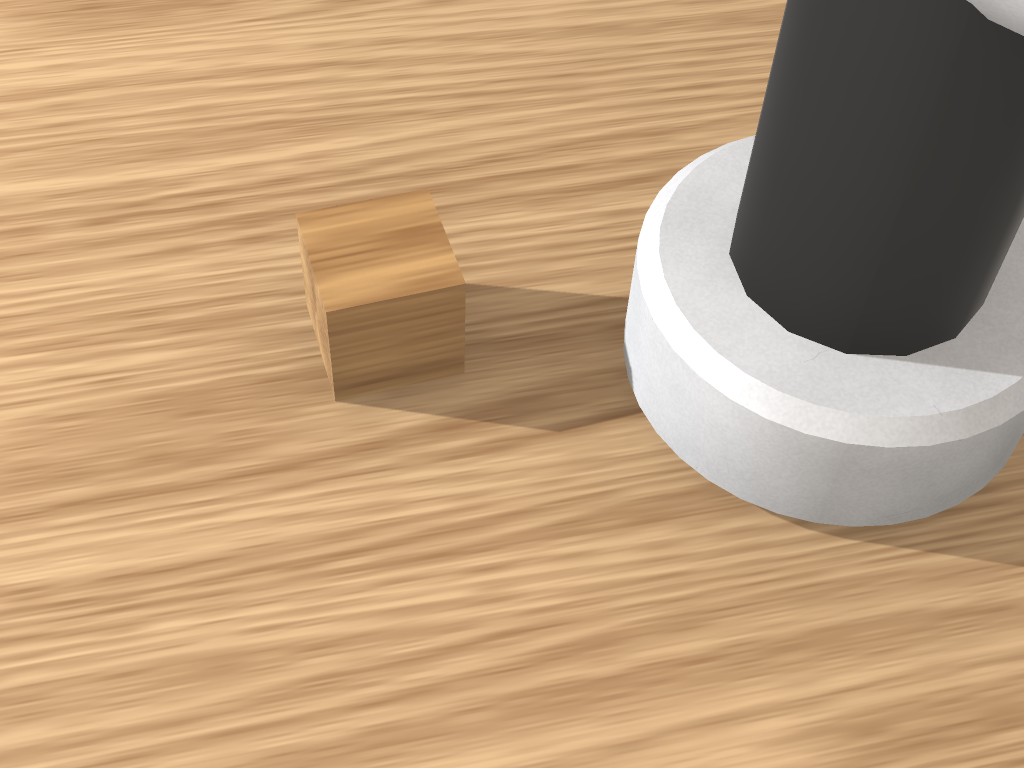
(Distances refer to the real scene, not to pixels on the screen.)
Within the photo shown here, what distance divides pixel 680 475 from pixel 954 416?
5.8 cm

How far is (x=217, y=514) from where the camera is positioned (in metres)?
0.27

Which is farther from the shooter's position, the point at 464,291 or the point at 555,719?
the point at 464,291

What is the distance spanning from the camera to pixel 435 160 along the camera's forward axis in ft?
1.11

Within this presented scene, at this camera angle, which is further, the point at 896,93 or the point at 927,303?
the point at 927,303

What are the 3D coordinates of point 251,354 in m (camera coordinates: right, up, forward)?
(-0.057, 0.006, 0.297)

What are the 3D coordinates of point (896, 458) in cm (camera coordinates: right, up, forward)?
(7.2, -1.4, 25.2)

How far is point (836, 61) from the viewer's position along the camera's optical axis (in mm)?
216

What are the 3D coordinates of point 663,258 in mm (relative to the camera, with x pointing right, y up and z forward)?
(30, 25, 271)

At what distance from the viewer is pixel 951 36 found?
7.90 inches

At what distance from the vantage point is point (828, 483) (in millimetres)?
259

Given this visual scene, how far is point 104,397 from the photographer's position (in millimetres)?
288

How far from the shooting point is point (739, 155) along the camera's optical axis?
291 mm

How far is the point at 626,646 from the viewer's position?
25.6cm

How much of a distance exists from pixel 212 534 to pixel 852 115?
0.474ft

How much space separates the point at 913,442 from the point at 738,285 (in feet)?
0.15

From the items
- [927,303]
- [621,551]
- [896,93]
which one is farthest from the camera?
[621,551]

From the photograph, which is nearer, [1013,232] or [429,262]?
[1013,232]

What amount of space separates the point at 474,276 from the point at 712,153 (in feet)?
0.20

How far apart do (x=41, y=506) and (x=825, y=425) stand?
0.15 metres

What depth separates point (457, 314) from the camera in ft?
0.92

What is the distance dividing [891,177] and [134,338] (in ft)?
0.55

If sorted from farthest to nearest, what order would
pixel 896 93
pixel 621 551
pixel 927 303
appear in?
pixel 621 551, pixel 927 303, pixel 896 93
